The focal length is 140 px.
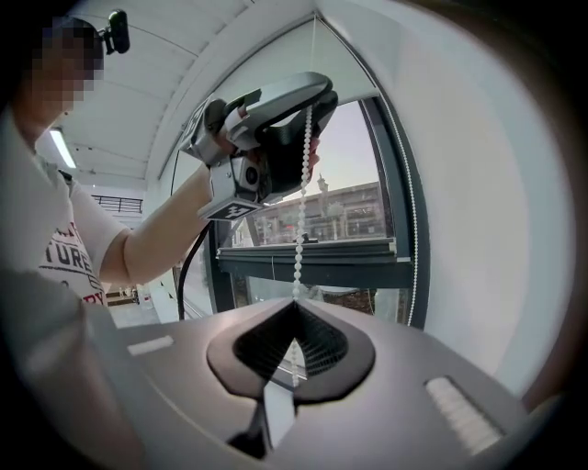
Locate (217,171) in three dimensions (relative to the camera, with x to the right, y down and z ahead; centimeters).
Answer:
(-8.0, -5.9, 11.9)

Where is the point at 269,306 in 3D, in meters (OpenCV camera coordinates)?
(-0.020, 0.053, 0.089)

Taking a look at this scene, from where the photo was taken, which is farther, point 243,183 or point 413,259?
point 413,259

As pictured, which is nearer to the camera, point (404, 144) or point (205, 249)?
point (404, 144)

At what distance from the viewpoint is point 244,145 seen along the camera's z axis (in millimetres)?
131

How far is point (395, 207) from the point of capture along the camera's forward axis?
0.299 metres

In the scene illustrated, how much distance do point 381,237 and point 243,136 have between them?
0.368m

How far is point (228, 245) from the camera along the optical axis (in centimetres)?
71.2

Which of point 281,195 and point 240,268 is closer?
point 281,195

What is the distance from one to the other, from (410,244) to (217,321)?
1.251 ft

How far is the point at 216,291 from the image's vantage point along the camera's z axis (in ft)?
2.245

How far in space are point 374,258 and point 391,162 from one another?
25.2 cm

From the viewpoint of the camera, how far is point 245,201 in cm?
13.1

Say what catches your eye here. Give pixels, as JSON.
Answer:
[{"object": "chain", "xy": [301, 219]}]

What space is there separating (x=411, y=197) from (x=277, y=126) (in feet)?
1.059

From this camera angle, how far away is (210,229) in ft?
2.296

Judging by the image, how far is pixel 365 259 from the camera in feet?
1.106

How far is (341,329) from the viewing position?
0.201 feet
